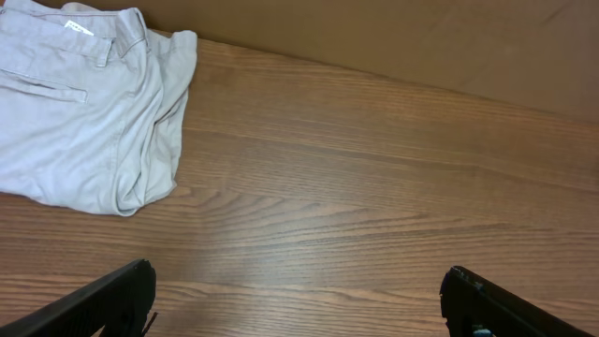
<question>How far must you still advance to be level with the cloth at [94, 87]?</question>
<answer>33.5 cm.</answer>
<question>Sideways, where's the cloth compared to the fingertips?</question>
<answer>Left by 27.4 cm.</answer>
